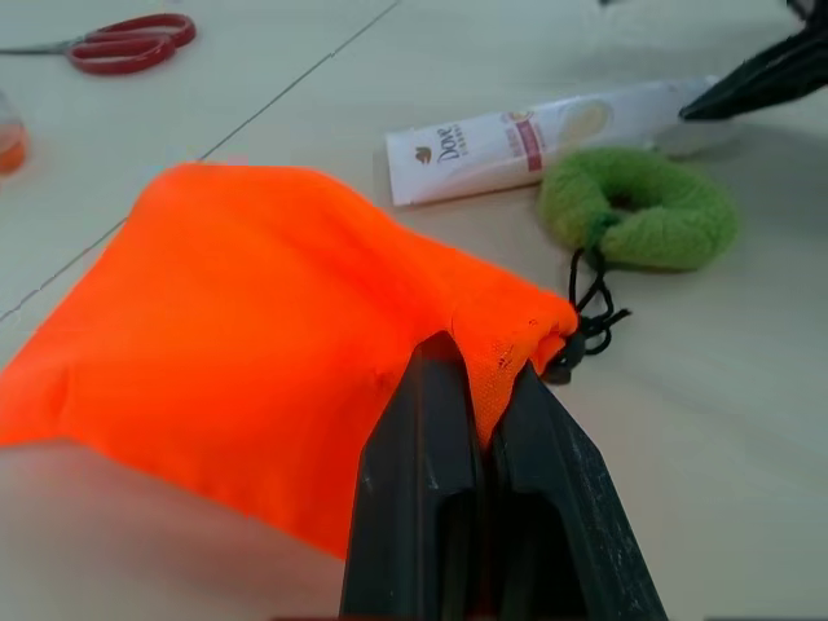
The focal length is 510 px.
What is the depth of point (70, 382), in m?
0.159
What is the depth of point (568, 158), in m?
0.215
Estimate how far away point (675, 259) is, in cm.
18.7
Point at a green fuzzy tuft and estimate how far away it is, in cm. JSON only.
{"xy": [674, 223], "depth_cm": 18.6}
